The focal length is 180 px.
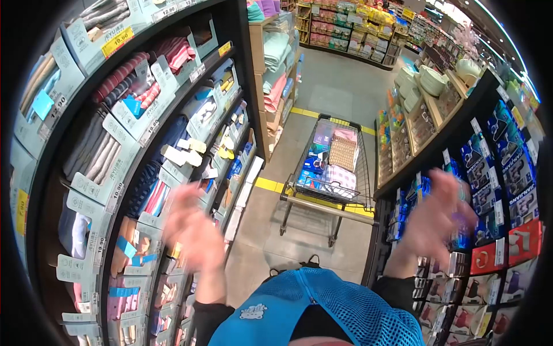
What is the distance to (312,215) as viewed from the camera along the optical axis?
5.292 feet

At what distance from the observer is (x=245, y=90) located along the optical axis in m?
0.904

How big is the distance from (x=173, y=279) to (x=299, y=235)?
3.783 feet

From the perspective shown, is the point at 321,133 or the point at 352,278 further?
the point at 352,278

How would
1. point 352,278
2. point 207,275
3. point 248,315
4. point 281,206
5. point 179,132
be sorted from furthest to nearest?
point 281,206 → point 352,278 → point 179,132 → point 207,275 → point 248,315

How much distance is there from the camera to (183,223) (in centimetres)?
20.8

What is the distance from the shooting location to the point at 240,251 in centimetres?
146.3

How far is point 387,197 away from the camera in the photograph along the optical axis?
1443 mm

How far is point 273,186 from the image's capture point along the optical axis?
1.704 metres

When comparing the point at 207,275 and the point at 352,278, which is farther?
the point at 352,278

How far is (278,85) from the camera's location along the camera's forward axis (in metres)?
1.130

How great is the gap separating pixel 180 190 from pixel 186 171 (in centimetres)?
8.0

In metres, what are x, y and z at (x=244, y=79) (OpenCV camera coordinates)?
(-0.193, -0.549, 0.851)

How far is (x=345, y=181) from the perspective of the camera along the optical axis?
105.5 cm

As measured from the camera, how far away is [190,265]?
0.646 feet

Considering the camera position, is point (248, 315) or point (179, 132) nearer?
point (248, 315)

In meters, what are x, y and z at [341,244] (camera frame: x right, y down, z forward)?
(0.564, 0.599, 1.480)

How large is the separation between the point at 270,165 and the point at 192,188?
3.756ft

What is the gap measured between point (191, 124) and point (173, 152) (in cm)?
14.4

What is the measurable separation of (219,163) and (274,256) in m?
0.984

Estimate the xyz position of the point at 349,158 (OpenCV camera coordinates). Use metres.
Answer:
(0.460, -0.140, 1.100)

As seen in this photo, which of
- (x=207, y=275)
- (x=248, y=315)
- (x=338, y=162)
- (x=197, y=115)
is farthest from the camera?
(x=338, y=162)

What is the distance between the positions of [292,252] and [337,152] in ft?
3.062
